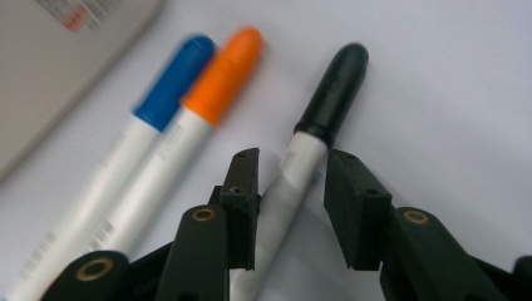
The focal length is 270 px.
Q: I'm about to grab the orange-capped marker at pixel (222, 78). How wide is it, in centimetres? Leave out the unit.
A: 1.6
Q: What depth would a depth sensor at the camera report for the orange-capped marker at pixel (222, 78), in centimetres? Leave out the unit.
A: 11.4
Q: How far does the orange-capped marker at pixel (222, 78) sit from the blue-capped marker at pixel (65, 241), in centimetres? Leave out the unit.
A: 8.8
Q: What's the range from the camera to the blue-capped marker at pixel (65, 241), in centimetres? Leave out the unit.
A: 10.3
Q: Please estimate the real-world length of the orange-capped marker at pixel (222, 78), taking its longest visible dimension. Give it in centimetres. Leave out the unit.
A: 4.5
